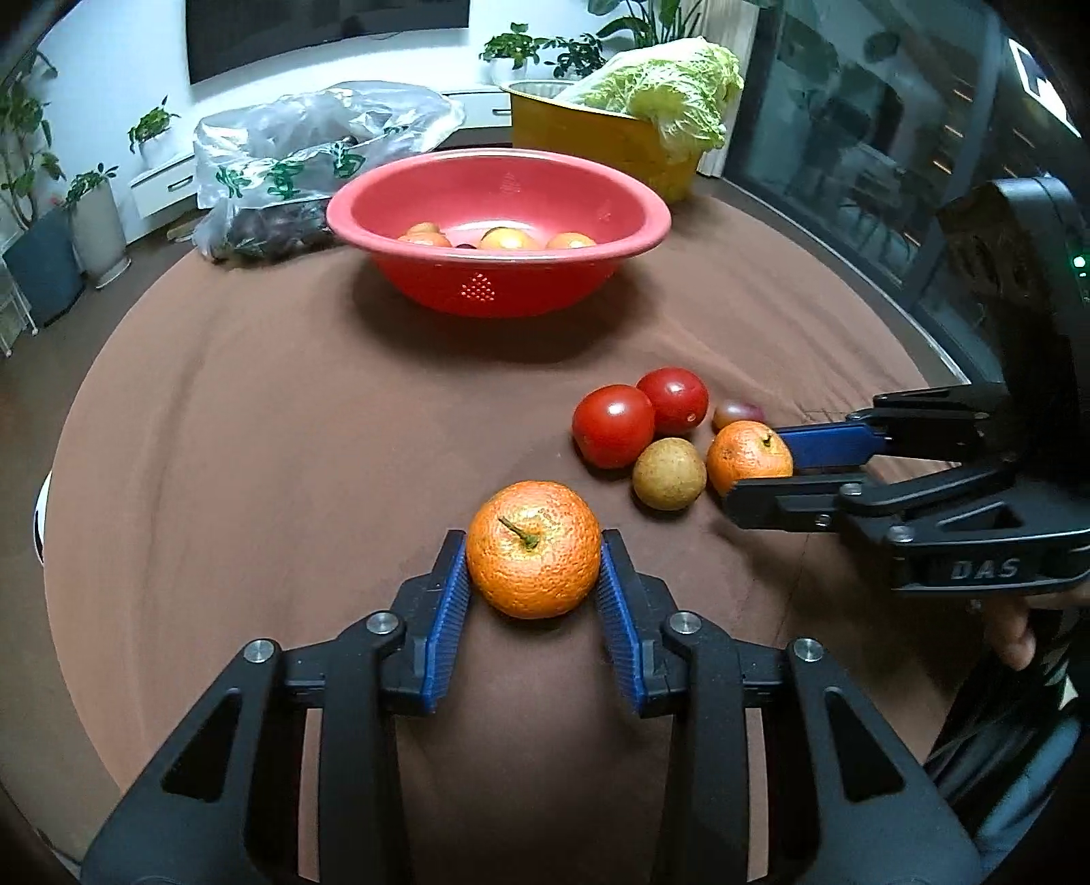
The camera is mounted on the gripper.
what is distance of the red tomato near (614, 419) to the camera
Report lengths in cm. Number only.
15.0

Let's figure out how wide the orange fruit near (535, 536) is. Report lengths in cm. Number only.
3.5

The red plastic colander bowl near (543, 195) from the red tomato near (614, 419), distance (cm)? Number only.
22.1

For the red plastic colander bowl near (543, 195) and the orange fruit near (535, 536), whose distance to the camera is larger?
red plastic colander bowl

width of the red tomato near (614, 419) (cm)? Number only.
3.2

